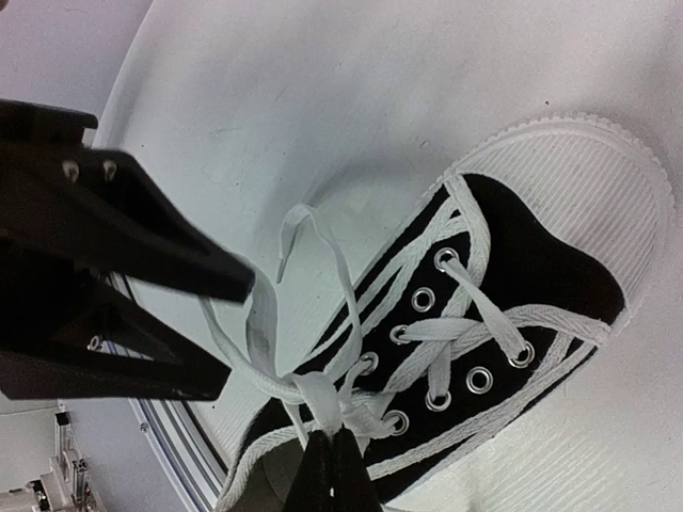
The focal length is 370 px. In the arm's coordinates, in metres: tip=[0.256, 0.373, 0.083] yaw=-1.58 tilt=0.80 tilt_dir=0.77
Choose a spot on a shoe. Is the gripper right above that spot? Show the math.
Shoe: at (520, 266)
Where the gripper would land: (375, 420)
Gap right in the picture ~ 0.041 m
Gap up in the picture ~ 0.049 m
Picture right, in the arm's axes = (cos(yaw), sin(yaw)) = (cos(-1.58), sin(-1.58)) = (-0.009, -1.000)
Picture up, in the arm's axes = (-sin(yaw), cos(yaw)) = (1.000, -0.009)
Move = gap right * picture right + gap up * picture up = 0.041 * (-0.009, -1.000) + 0.049 * (1.000, -0.009) = (0.049, -0.041) m
Target = tip + move = (0.256, 0.373) + (0.049, -0.041) = (0.305, 0.332) m
Length of the move = sqrt(0.049**2 + (-0.041)**2) = 0.064 m
Lined up (within 0.02 m)? 0.064 >= 0.02, so no
